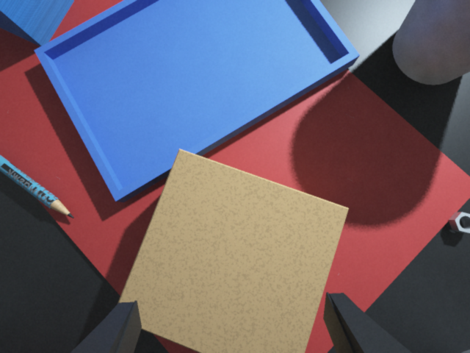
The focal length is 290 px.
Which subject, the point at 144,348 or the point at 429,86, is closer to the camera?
the point at 144,348

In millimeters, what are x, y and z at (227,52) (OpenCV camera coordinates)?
(-6, -96, 226)

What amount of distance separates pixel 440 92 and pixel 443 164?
0.057m

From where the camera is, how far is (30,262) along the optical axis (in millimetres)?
212

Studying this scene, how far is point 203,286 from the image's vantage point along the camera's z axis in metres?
0.159

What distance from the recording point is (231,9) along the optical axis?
0.759 feet

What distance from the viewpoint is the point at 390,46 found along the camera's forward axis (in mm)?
229

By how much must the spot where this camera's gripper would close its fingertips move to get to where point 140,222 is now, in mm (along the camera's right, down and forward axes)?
(-68, -18, 100)

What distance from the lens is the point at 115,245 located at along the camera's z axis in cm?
21.0

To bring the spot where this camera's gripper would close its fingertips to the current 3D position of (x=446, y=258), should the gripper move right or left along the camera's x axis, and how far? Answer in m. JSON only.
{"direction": "right", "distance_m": 0.149}

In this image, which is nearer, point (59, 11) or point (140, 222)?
point (140, 222)

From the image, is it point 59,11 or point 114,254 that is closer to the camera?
point 114,254

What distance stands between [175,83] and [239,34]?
6.4cm

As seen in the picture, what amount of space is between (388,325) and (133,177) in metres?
0.207

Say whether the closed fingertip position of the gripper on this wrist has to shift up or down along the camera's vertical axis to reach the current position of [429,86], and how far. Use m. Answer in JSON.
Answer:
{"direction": "up", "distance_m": 0.120}

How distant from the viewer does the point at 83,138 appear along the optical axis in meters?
0.208

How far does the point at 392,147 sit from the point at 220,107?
13.2 cm

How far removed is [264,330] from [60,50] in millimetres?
245

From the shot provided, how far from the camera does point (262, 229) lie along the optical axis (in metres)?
0.162

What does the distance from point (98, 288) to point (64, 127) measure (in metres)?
0.123

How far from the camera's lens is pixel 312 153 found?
21.5cm

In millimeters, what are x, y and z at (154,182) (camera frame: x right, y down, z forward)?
(-59, 5, 212)

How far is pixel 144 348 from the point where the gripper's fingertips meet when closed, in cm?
12.8

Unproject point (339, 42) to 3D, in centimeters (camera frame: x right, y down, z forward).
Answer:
(7.7, -9.9, 21.5)

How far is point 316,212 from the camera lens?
0.163 meters
